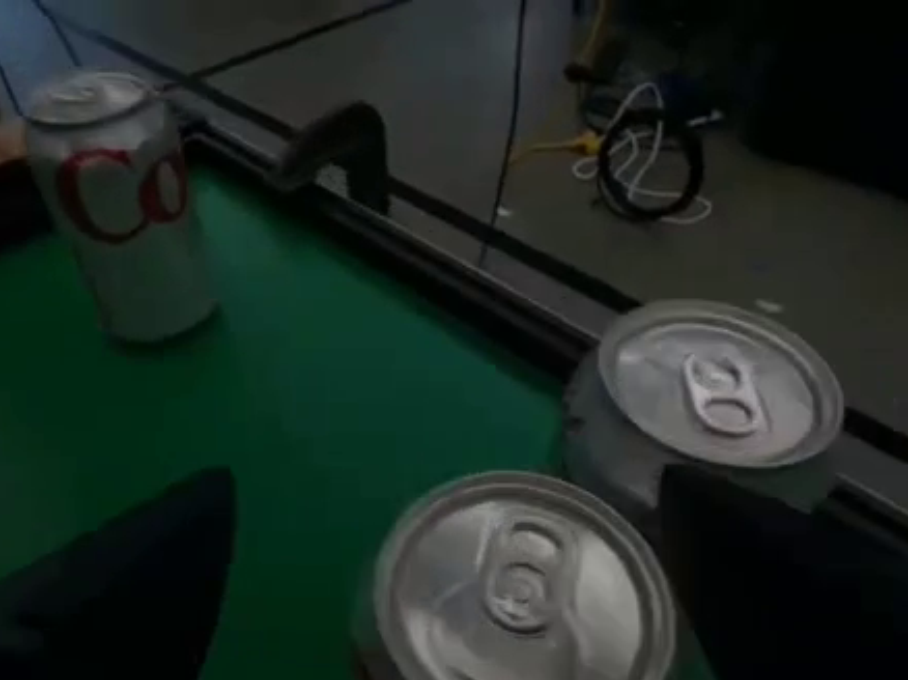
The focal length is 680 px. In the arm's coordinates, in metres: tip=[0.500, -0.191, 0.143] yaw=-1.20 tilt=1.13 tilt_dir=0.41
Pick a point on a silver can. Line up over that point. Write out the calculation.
Silver can: at (527, 608)
Going straight down, the gripper lands at: (434, 572)
Offset right in the picture ~ 0.016 m
Offset up in the picture ~ -0.007 m
Picture right, in the arm's axes = (cos(yaw), sin(yaw)) = (cos(-1.20), sin(-1.20)) = (0.362, -0.932)
Picture up, in the arm's axes = (-sin(yaw), cos(yaw)) = (0.932, 0.362)
Move = offset right * picture right + offset up * picture up = 0.016 * (0.362, -0.932) + (-0.007) * (0.932, 0.362) = (-0.001, -0.017) m
Goal = tip + move = (0.500, -0.191) + (-0.001, -0.017) = (0.499, -0.208) m
Distance to move = sqrt((-0.001)**2 + (-0.017)**2) = 0.017 m
Lined up already (within 0.02 m)? 0.017 < 0.02, so yes
